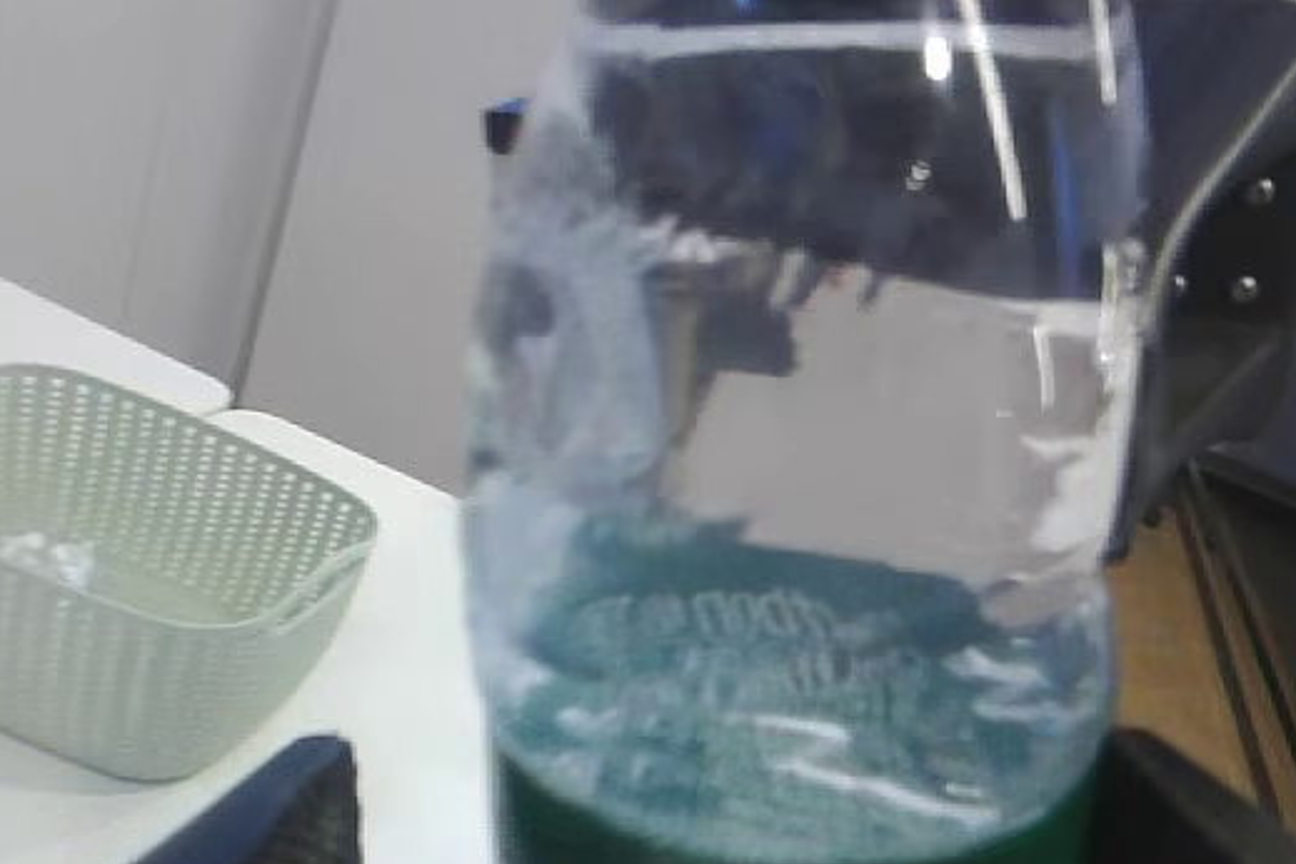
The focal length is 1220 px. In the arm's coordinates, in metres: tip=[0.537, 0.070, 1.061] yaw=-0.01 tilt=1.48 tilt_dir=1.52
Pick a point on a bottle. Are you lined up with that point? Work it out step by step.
Bottle: pixel (810, 343)
Spot straight below the gripper: (722, 819)
Offset right in the image ≈ -0.013 m (measured parallel to the ground, though from here the point appears right of the landing spot)
Offset up in the image ≈ -0.007 m (measured parallel to the ground, though from here the point appears above the landing spot)
Image right, in the arm's axes = (cos(yaw), sin(yaw)) = (cos(-0.01), sin(-0.01)) = (1.000, -0.010)
Image up, in the arm's axes = (-sin(yaw), cos(yaw)) = (0.010, 1.000)
Move = offset right · image right + offset up · image up = -0.013 · (1.000, -0.010) + (-0.007) · (0.010, 1.000) = (-0.013, -0.007) m
Target = tip + move = (0.537, 0.070) + (-0.013, -0.007) = (0.524, 0.063) m
Length of the move = √((-0.013)² + (-0.007)²) = 0.015 m
Lined up (within 0.02 m)? 0.015 < 0.02, so yes
